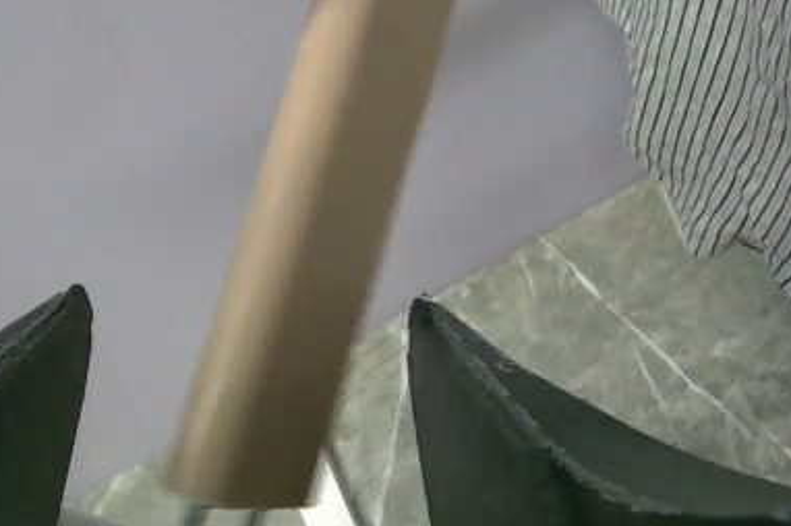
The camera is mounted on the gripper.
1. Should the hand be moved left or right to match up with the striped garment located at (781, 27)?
Right
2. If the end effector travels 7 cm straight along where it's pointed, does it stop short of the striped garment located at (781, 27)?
Yes
